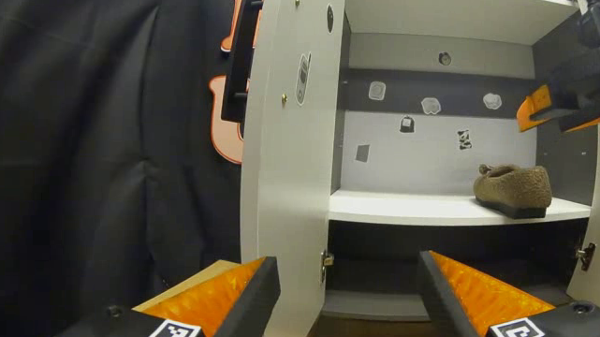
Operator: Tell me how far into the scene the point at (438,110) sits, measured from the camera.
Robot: About 71.8 cm.
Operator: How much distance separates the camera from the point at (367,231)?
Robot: About 71.8 cm.
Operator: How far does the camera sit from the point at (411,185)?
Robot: About 77.1 cm.
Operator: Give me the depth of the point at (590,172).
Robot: About 35.3 cm.
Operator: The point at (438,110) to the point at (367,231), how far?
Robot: About 40.4 cm.
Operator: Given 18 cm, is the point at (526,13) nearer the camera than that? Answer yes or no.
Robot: No.
